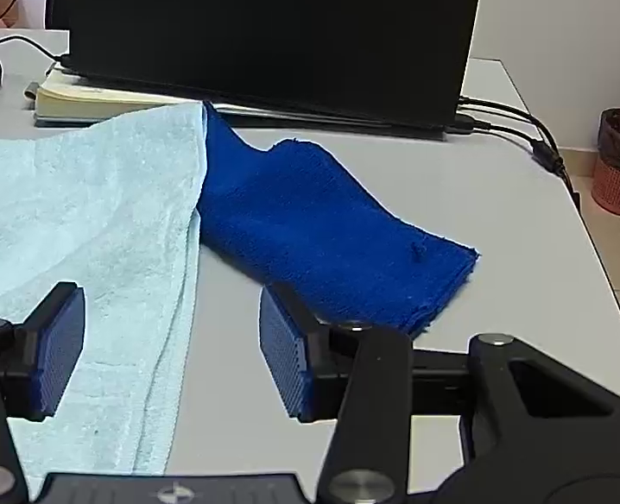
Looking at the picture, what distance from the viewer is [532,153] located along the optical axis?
0.496 m

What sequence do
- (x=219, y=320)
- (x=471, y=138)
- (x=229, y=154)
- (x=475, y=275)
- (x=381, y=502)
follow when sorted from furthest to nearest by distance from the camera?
(x=471, y=138) > (x=229, y=154) > (x=475, y=275) > (x=219, y=320) > (x=381, y=502)

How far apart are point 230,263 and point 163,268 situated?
45mm

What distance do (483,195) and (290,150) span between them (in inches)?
5.63

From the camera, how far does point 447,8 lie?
0.441 m

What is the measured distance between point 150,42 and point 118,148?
0.111 m

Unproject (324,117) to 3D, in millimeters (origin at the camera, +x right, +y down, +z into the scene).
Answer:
(12, -103, 497)

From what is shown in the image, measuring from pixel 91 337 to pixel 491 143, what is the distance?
352 millimetres

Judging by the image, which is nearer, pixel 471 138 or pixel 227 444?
pixel 227 444

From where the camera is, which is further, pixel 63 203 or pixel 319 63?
pixel 319 63

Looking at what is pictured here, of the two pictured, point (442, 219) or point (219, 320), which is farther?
point (442, 219)

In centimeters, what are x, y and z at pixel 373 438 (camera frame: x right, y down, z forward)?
(0.8, 2.1, 7.2)

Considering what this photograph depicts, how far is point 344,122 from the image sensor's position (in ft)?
1.640

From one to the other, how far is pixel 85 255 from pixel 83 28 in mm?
231

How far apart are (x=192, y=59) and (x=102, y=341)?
0.861 ft

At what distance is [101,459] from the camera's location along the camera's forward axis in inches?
8.91

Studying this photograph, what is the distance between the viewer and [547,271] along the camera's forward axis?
1.228ft

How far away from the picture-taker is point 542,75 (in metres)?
1.846

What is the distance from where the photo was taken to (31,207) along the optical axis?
35.6 centimetres

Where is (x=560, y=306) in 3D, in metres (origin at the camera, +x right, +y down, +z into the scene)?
(0.144, 0.035, 0.349)

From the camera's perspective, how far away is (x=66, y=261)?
31.5 cm

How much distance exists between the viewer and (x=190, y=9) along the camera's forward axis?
1.466ft

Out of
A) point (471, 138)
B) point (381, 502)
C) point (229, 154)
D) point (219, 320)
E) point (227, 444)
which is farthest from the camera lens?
point (471, 138)
